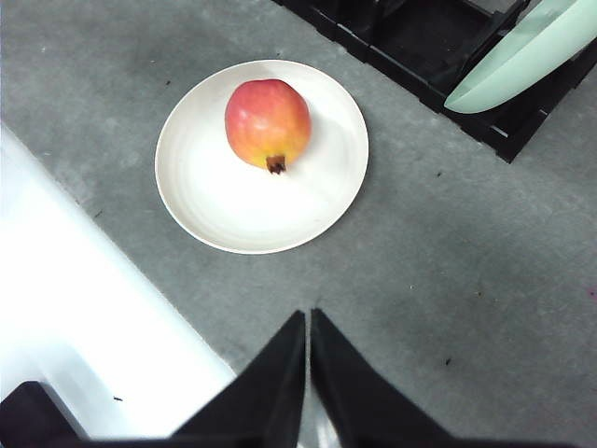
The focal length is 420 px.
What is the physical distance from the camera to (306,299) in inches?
14.57

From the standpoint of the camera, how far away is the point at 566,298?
1.151ft

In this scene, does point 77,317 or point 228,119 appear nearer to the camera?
point 228,119

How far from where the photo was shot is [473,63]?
0.382 meters

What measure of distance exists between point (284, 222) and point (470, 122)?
0.644ft

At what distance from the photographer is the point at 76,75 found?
1.555 feet

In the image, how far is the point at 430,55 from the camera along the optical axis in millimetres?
433

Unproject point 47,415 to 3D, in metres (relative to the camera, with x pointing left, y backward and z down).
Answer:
(0.217, -0.354, 0.162)

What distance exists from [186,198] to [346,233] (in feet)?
0.505

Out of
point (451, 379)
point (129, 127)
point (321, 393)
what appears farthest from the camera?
point (129, 127)

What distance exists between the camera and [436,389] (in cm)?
33.7

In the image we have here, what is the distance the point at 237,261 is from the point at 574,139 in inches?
13.13

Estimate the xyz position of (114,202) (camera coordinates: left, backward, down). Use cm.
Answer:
(18.9, -41.8, -2.1)

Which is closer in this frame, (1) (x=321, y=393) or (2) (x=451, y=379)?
(1) (x=321, y=393)

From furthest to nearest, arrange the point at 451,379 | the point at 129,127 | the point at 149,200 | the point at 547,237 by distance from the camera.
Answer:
1. the point at 129,127
2. the point at 149,200
3. the point at 547,237
4. the point at 451,379

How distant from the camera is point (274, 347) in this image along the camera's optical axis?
9.9 cm

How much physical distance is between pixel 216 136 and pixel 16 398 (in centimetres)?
29.1

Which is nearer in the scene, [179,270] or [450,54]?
[179,270]

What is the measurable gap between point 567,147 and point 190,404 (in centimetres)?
40.6

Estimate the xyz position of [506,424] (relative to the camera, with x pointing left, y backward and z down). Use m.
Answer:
(-0.153, -0.325, 0.154)

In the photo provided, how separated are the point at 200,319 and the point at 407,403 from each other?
0.320 metres

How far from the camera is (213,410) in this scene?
0.074 meters

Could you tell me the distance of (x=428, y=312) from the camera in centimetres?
35.7
